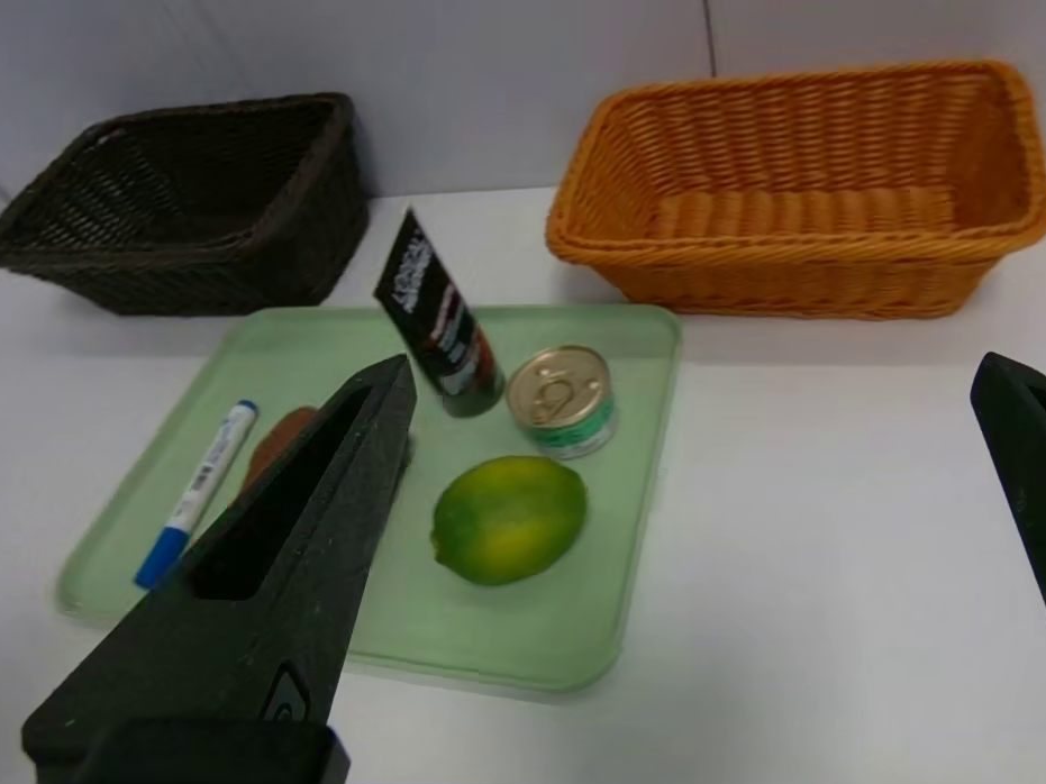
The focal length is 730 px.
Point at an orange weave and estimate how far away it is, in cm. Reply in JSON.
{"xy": [809, 194], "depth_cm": 55.4}
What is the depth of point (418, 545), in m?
0.431
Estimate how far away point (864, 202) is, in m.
0.535
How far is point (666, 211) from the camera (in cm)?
57.6
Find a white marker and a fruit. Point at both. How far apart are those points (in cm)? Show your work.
White marker: pixel (240, 419), depth ≈ 51.4 cm
Fruit: pixel (510, 512), depth ≈ 36.6 cm
Difference in the image plane ≈ 22.0 cm
Depth difference = 51.4 - 36.6 = 14.8 cm
Straight-line distance = √(difference in the image plane² + depth difference²) = √(22.0² + 14.8²) = 26.5 cm
